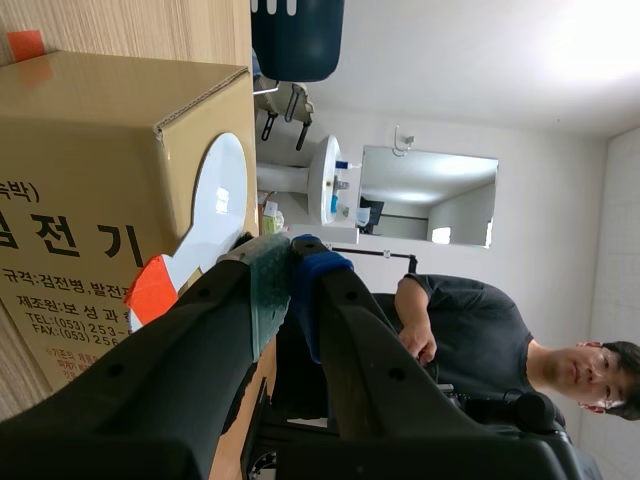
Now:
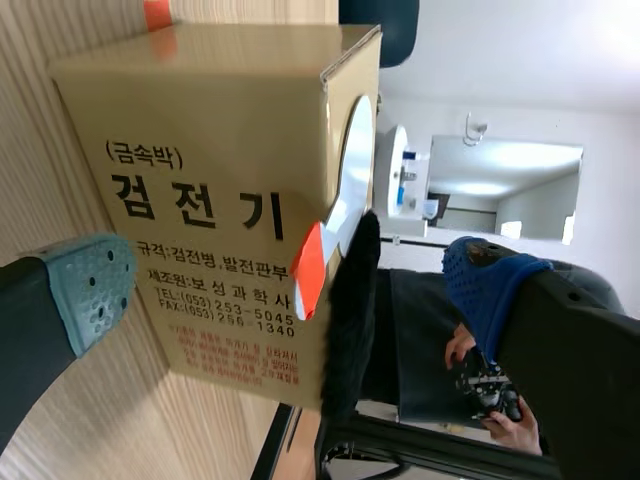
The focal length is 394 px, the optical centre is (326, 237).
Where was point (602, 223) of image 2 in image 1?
[516, 229]
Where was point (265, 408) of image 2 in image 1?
hidden
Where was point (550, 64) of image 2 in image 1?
[467, 83]
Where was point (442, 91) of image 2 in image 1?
[372, 104]
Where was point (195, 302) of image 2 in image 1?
[69, 326]
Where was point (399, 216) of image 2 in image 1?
[332, 224]
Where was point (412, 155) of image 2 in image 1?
[344, 164]
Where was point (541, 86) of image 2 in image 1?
[461, 103]
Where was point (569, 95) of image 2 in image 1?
[485, 112]
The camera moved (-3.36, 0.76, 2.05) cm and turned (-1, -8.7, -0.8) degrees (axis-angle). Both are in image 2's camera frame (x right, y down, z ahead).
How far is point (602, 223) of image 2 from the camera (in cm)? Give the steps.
Match in image 1: (516, 229)
Lens distortion: small
With the camera's turn undone = (516, 229) rotated by (1, 8.7, 0.8) degrees = (597, 224)
Shift in x = 597 - 602 = -5 px, too small to triangulate
Depth by eye ~ 231.4 cm
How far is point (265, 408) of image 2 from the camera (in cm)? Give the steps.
Match in image 1: hidden, so can't triangulate
Depth by eye ~ 43.2 cm
